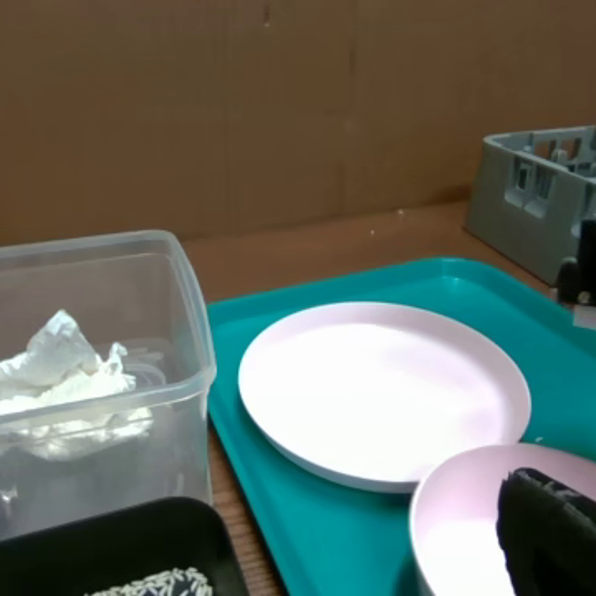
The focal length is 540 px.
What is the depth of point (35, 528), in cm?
23.9
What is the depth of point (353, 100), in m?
0.60
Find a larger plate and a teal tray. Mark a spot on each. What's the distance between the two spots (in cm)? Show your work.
Larger plate: pixel (381, 389), depth: about 36.8 cm
Teal tray: pixel (333, 527), depth: about 28.0 cm
Gap across the image: about 7.4 cm
Depth gap = 36.8 - 28.0 = 8.8 cm
Total distance = sqrt(gap across the image^2 + depth gap^2) = sqrt(7.4^2 + 8.8^2) = 11.5 cm
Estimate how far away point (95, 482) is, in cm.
23.5
